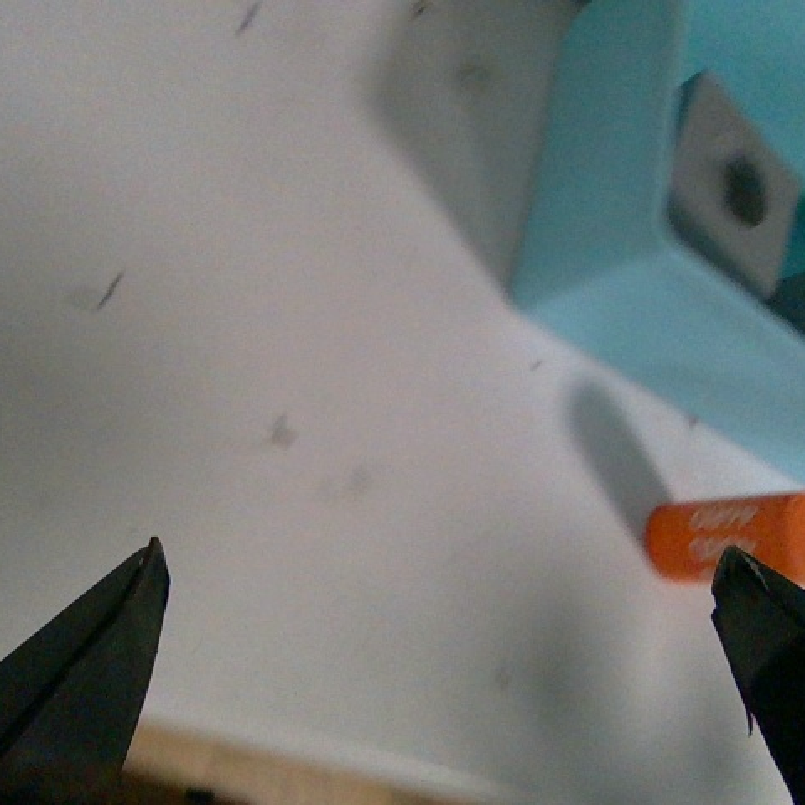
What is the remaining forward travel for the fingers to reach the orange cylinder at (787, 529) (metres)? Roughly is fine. The orange cylinder at (787, 529) is 0.16 m ahead.
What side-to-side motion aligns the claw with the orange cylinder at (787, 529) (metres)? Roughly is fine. Maybe 0.19 m to the right.
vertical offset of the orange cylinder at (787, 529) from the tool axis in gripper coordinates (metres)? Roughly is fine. You'd move 0.13 m down.
